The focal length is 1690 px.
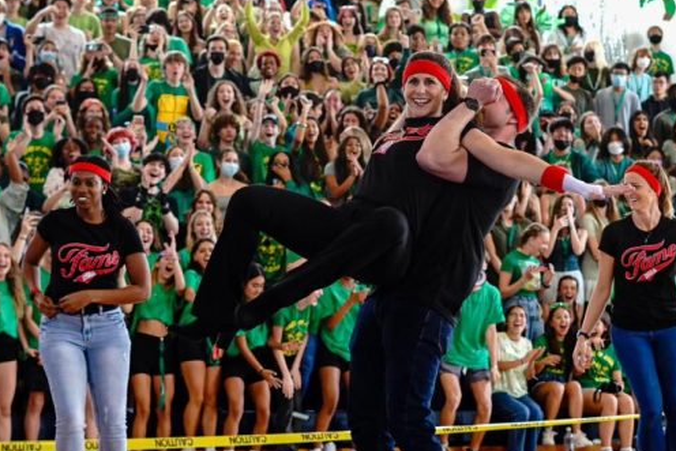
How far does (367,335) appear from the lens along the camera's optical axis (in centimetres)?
627

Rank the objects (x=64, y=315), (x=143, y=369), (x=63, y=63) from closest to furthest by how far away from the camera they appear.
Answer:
1. (x=64, y=315)
2. (x=143, y=369)
3. (x=63, y=63)

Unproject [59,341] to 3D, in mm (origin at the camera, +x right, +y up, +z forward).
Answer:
(-1338, -557, 8160)

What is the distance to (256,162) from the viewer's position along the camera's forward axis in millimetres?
16112

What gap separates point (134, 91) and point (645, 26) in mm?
10138

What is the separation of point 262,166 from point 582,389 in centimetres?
376

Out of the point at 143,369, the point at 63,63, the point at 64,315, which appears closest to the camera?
the point at 64,315

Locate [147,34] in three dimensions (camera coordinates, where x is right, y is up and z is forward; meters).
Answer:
(-1.90, 1.90, 17.06)

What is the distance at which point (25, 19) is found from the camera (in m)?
18.0

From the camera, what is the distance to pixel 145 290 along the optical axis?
27.0 ft

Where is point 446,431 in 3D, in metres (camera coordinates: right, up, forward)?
(0.91, -1.73, 14.18)

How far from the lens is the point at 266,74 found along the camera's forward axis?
17.4 metres

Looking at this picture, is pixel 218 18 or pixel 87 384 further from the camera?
pixel 218 18

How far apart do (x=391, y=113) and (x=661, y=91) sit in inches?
165

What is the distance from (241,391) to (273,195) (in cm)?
884

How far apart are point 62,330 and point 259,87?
30.3 ft

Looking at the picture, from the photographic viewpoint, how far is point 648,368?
9139 millimetres

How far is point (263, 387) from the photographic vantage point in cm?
1476

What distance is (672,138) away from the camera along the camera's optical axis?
61.8 ft

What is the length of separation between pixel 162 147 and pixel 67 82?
1.45 metres

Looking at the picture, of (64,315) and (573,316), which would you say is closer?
(64,315)

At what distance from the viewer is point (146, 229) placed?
46.1 feet

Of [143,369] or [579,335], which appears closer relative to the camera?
[579,335]
